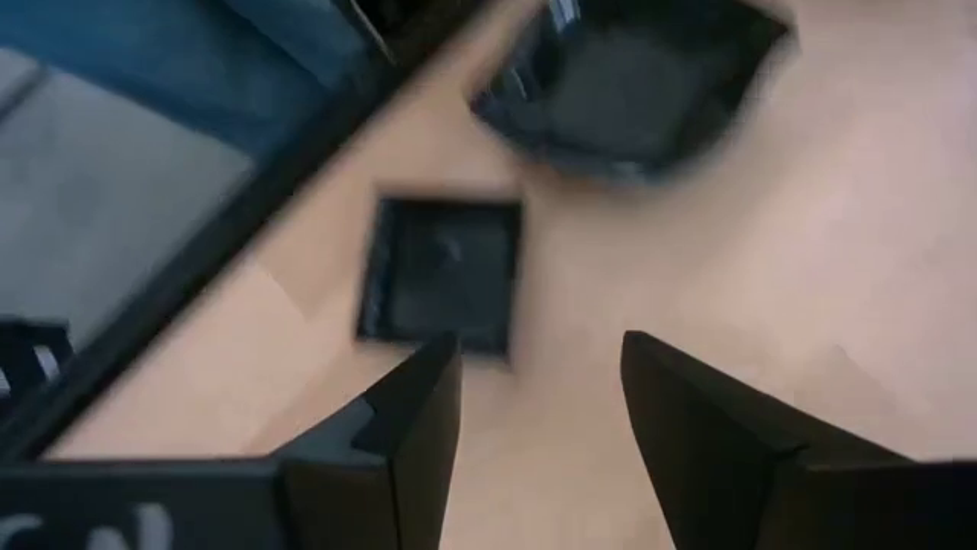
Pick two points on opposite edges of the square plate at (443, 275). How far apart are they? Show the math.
Physical size ≈ 6.4 cm
Edges: (366, 263), (515, 279)
Size in the image = sqrt((515 - 366)^2 + (279 - 263)^2) = 150 px
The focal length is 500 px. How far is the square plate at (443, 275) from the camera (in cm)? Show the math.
Depth = focal length * physical size / size in the image = 500 * 6.4 / 150 = 21.3 cm
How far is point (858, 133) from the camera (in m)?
0.18
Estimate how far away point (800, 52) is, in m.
0.19
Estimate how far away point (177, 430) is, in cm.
22.0
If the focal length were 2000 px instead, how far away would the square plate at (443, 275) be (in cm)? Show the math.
Depth = focal length * physical size / size in the image = 2000 * 6.4 / 150 = 85.3 cm
